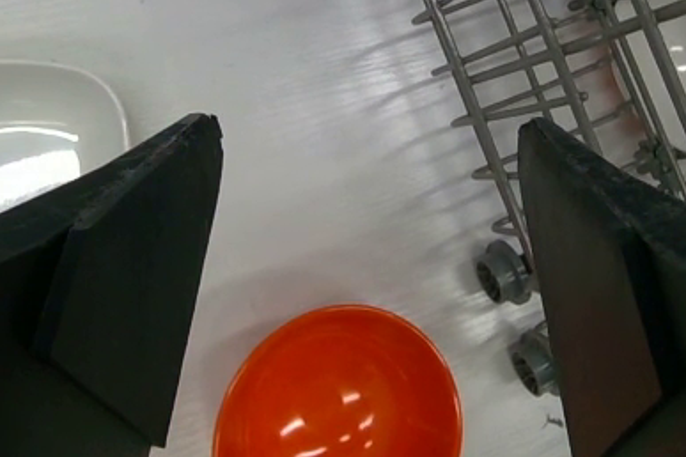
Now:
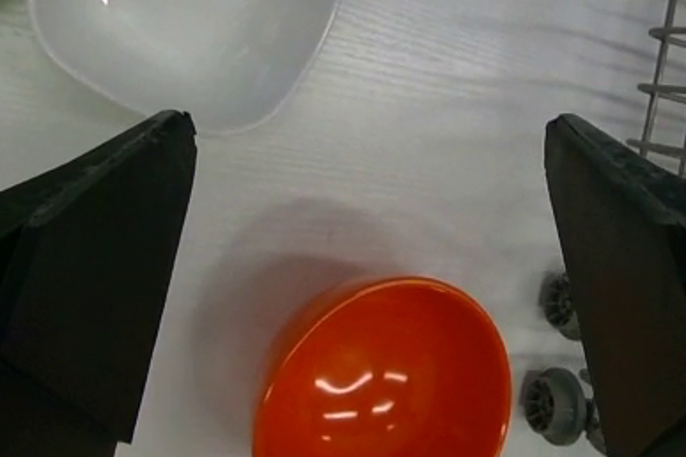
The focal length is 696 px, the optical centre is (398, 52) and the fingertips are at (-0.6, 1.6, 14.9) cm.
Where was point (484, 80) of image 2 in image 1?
[318, 132]
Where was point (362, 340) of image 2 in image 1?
[307, 374]
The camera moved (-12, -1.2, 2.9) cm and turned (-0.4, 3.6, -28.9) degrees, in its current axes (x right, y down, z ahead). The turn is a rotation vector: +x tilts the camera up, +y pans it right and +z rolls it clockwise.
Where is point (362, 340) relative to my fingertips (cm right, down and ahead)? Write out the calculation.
Match in image 1: (307, 374)
Lens distortion: small
With the camera's turn undone = (307, 374) rotated by (0.4, -3.6, 28.9) degrees = (118, 278)
Disparity in x = 118 - 362 = -244 px
Pixels from centre = 118 - 398 = -280 px
Depth = (focal length × move right - pixels from centre × move ahead) / disparity = (696 × (-12) - (-280) × 2.9) / (-244) = (-8352 - (-812)) / (-244) = -7540 / (-244) = 30.9 cm
Right of the camera = (x - centre x) × depth / focal length = (362 - 398) × 30.9 / 696 = -1.6 cm
Down from the camera = (y - centre y) × depth / focal length = (340 - 52) × 30.9 / 696 = 12.8 cm
From the fingertips = (right, down, depth) - fingertips = (-1.6, 12.8, 30.9) - (-0.6, 1.6, 14.9) = (-1.0, 11.2, 16.0) cm
Would the fingertips close on that exact spot? no
